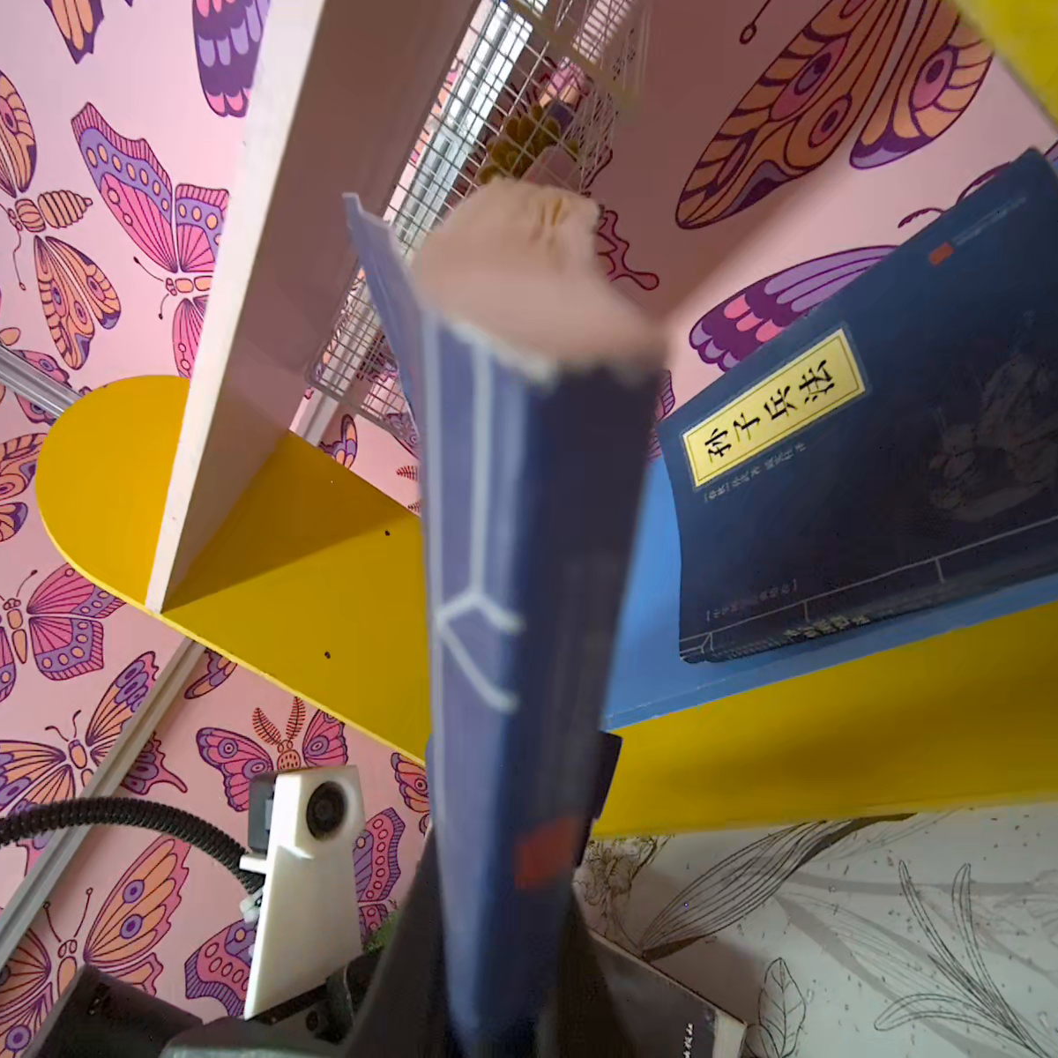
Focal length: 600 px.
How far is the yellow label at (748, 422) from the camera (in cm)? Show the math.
Actual size: about 8.6 cm
Edges: (688, 459), (855, 359)
Size in the image = sqrt((855 - 688)^2 + (459 - 359)^2) = 195 px
Depth = focal length * actual size / size in the image = 600 * 8.6 / 195 = 26.5 cm
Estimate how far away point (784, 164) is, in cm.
41.9
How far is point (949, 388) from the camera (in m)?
0.21
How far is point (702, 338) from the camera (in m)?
0.52
